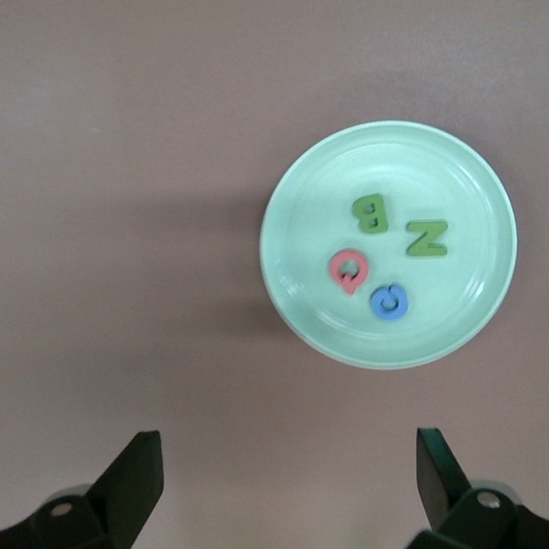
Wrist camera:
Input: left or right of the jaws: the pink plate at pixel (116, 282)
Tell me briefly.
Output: The camera can't see the pink plate from here.
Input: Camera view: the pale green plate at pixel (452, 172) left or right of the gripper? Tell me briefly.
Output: Going by the photo, right.
